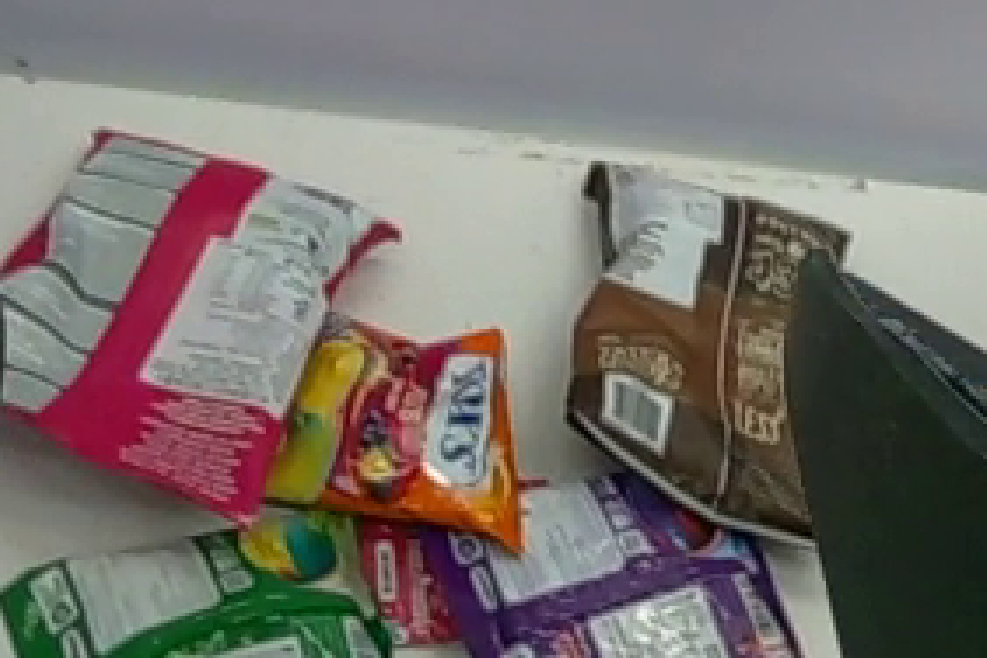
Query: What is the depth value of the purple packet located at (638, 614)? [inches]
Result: 25.4 inches.
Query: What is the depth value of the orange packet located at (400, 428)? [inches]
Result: 26.9 inches.
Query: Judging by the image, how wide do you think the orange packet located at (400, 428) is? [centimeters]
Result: 11.3 centimeters.
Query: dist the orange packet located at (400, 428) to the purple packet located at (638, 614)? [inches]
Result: 5.7 inches.
